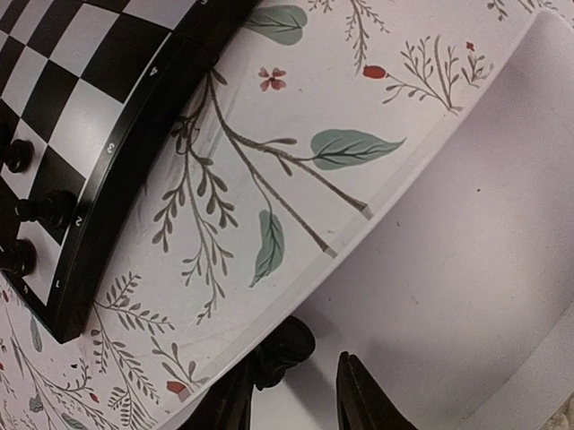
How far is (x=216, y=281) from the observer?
110 millimetres

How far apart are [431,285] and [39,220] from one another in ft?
0.53

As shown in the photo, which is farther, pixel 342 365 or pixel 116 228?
pixel 116 228

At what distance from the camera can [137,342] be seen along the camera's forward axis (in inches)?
4.54

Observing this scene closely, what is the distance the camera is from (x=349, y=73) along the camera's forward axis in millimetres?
102

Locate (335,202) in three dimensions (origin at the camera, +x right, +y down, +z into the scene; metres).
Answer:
(0.016, -0.003, 0.104)

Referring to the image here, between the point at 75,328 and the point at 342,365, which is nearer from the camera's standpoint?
the point at 342,365

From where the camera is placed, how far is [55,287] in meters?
0.10

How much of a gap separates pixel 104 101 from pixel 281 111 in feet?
0.22

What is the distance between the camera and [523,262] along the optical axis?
93 millimetres

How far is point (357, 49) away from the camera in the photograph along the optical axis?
102 mm

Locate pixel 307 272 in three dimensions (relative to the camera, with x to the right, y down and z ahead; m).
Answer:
(0.007, 0.021, 0.106)

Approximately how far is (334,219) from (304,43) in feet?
0.22

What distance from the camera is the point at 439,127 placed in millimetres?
99

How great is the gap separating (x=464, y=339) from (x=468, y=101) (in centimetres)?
9.0

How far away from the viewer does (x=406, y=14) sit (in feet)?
0.32

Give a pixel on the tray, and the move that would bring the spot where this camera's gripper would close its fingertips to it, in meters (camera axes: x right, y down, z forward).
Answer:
(466, 224), offset (0.062, -0.048, 0.003)
